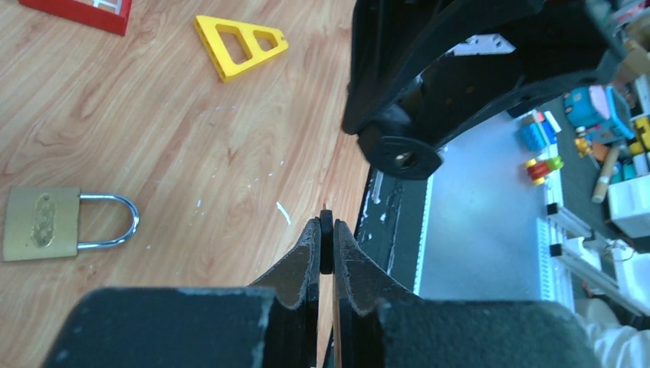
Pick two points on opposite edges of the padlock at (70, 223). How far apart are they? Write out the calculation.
Actual span ~ 6.4 cm
Endpoints: (70, 188), (70, 255)
Span in pixels = 255 - 188 = 67 px
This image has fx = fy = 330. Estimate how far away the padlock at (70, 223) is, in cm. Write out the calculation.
Distance from the camera = focal length * actual span / span in pixels = 330 * 6.4 / 67 = 31.5 cm
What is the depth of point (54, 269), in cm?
30.0
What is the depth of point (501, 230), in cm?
68.1
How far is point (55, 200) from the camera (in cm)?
30.4
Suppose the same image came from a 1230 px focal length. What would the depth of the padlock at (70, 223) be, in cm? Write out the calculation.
Distance from the camera = focal length * actual span / span in pixels = 1230 * 6.4 / 67 = 117.5 cm
